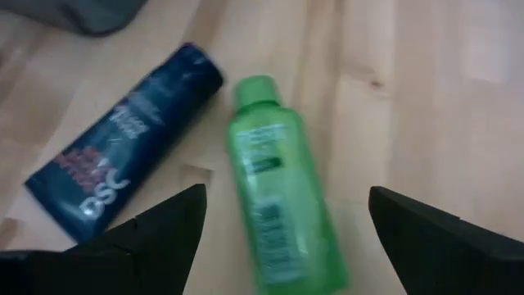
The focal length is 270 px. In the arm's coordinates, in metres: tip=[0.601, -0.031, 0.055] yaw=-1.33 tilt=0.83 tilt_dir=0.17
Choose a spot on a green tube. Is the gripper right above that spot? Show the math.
Green tube: at (278, 188)
Going straight down, the gripper lands at: (288, 196)
Offset right in the image ≈ -0.005 m
Offset up in the image ≈ 0.001 m
Image right, in the arm's axes = (cos(yaw), sin(yaw)) = (cos(-1.33), sin(-1.33)) = (0.238, -0.971)
Image up, in the arm's axes = (-sin(yaw), cos(yaw)) = (0.971, 0.238)
Move = offset right × image right + offset up × image up = -0.005 × (0.238, -0.971) + 0.001 × (0.971, 0.238) = (0.000, 0.005) m
Goal = tip + move = (0.601, -0.031) + (0.000, 0.005) = (0.601, -0.026) m
Distance to move = √(0.000² + 0.005²) = 0.005 m
Lined up (within 0.02 m)? 0.005 < 0.02, so yes
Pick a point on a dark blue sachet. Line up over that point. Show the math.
Dark blue sachet: at (123, 172)
Going straight down, the gripper lands at: (288, 196)
Offset right in the image ≈ -0.072 m
Offset up in the image ≈ 0.013 m
Image right, in the arm's axes = (cos(yaw), sin(yaw)) = (cos(-1.33), sin(-1.33)) = (0.238, -0.971)
Image up, in the arm's axes = (-sin(yaw), cos(yaw)) = (0.971, 0.238)
Move = offset right × image right + offset up × image up = -0.072 × (0.238, -0.971) + 0.013 × (0.971, 0.238) = (-0.005, 0.073) m
Goal = tip + move = (0.601, -0.031) + (-0.005, 0.073) = (0.596, 0.042) m
Distance to move = √((-0.005)² + 0.073²) = 0.073 m
Lined up before the move (within 0.02 m)? 0.073 ≥ 0.02, so no
